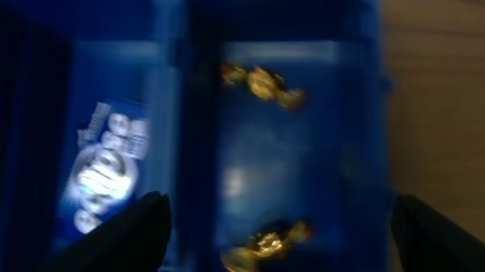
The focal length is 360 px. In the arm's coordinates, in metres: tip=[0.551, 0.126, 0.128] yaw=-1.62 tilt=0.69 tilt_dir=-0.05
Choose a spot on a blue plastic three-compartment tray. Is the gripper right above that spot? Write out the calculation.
Blue plastic three-compartment tray: pixel (61, 43)
Spot straight below the gripper: (287, 173)
Error right in the image ≈ -0.152 m
Error up in the image ≈ 0.081 m
Image right, in the arm's axes = (cos(yaw), sin(yaw)) = (cos(-1.62), sin(-1.62)) = (-0.049, -0.999)
Image up, in the arm's axes = (-sin(yaw), cos(yaw)) = (0.999, -0.049)
Move = error right · image right + error up · image up = -0.152 · (-0.049, -0.999) + 0.081 · (0.999, -0.049) = (0.088, 0.148) m
Goal = tip + move = (0.551, 0.126) + (0.088, 0.148) = (0.639, 0.274) m
Distance to move = √(0.088² + 0.148²) = 0.172 m
Lined up (within 0.02 m)? 0.172 ≥ 0.02, so no
